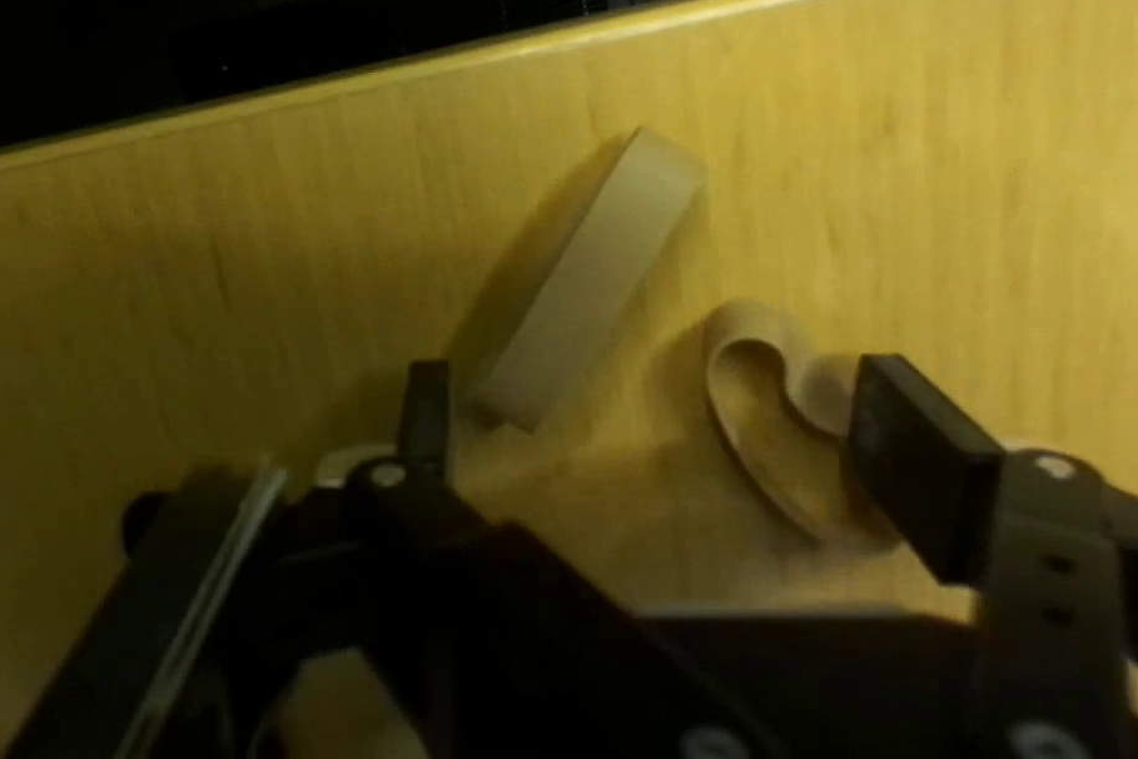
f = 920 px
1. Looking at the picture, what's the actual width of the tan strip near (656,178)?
That'd be about 1.4 centimeters.
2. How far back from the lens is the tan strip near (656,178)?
It's 15.1 centimeters away.
